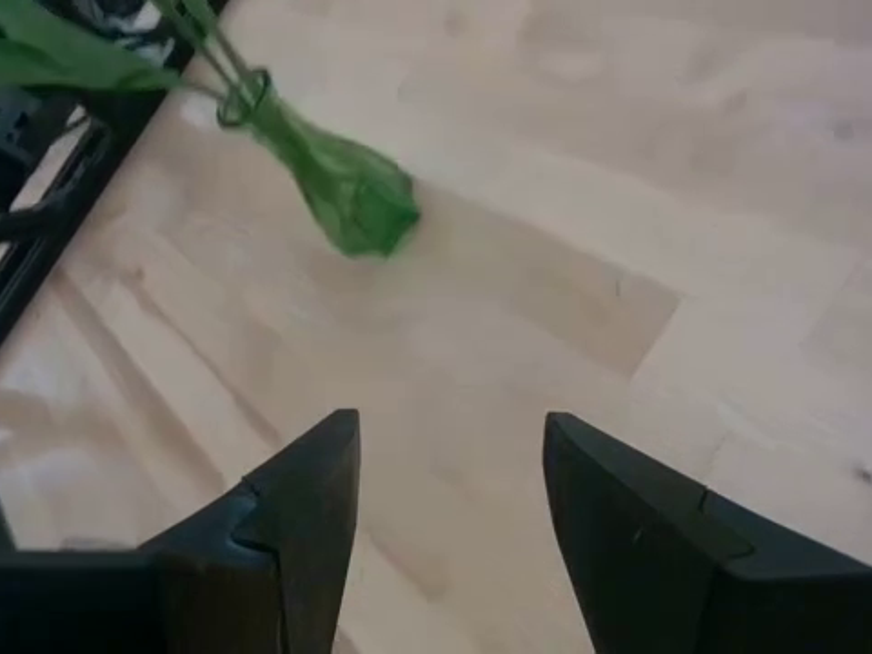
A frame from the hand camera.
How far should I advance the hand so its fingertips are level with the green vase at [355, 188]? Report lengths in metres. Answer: 0.248 m
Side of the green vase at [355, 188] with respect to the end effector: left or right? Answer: Left
